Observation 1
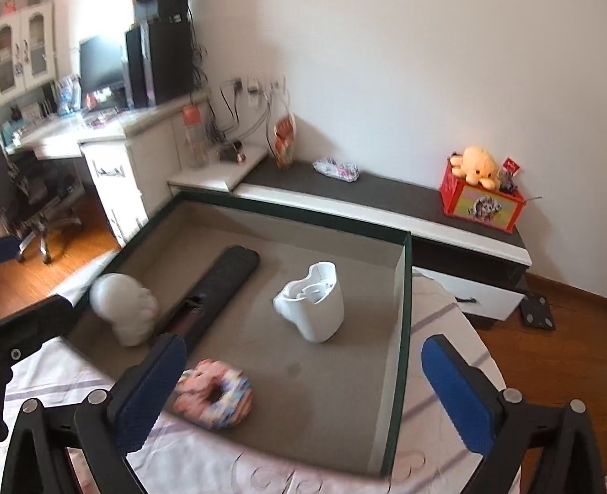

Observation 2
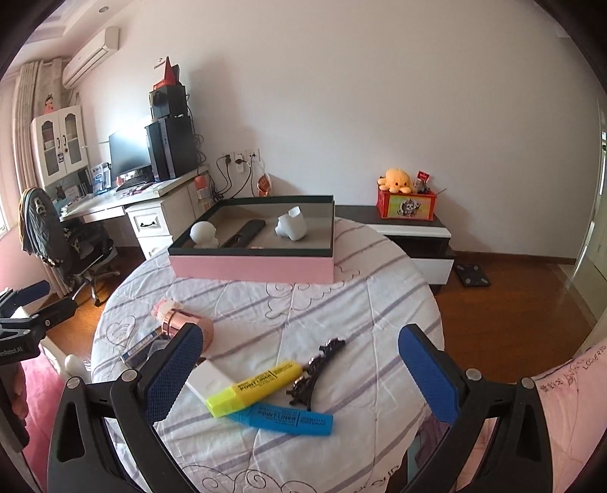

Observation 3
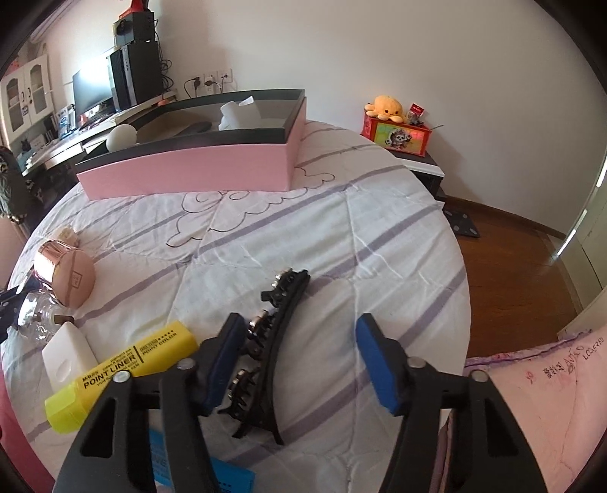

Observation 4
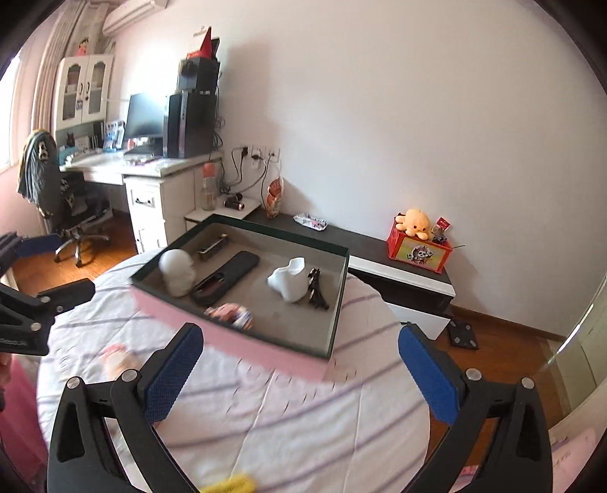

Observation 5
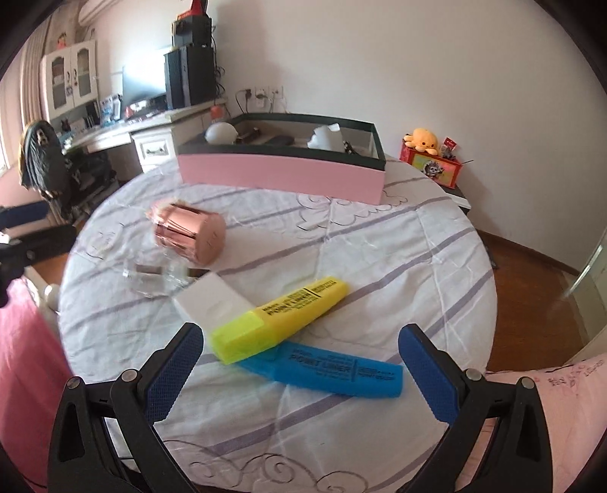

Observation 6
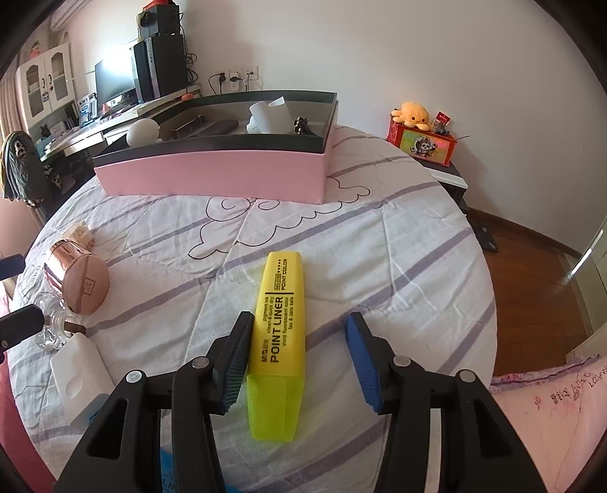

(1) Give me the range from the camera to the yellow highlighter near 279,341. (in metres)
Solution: 0.095 m
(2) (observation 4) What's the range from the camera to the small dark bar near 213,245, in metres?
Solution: 0.415 m
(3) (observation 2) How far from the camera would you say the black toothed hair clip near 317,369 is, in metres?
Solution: 0.217 m
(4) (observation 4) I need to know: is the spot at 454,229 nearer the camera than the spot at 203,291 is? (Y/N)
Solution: N
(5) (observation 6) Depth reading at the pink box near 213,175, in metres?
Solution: 0.185 m
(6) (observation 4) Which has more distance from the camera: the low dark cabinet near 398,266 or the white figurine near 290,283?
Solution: the low dark cabinet
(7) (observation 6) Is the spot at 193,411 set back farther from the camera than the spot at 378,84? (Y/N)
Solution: N
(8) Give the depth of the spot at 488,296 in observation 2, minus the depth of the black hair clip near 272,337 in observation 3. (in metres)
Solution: 1.060 m
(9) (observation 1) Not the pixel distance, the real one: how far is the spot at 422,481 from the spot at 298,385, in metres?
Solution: 0.133 m
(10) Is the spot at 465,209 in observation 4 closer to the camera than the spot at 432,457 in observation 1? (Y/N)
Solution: N
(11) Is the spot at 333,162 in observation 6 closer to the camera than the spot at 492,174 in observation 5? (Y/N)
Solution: Y
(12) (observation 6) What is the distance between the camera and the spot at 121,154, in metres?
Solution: 0.177 m
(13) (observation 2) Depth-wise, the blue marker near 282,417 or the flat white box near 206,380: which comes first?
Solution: the blue marker
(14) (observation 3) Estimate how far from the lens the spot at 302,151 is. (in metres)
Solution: 0.256 m
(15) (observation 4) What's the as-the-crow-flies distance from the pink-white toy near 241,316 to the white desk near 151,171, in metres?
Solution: 0.967 m
